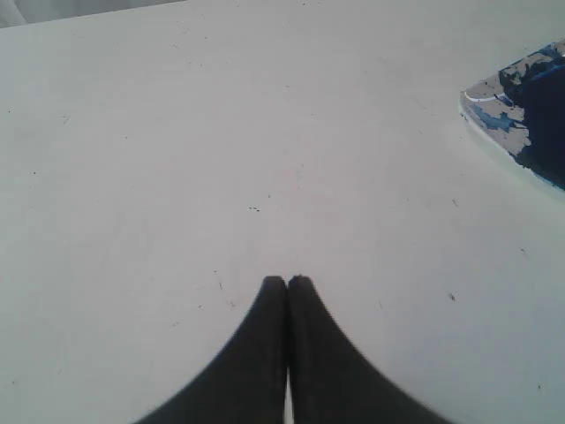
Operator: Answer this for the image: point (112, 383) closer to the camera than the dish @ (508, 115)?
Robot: Yes
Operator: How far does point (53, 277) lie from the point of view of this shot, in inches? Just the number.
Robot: 11.4
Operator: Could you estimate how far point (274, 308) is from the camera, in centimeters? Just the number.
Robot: 9.6
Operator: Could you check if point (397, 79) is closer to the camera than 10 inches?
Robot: No
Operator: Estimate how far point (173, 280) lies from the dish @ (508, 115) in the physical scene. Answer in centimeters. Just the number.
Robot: 27.8
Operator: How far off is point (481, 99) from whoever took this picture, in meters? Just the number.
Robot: 0.344
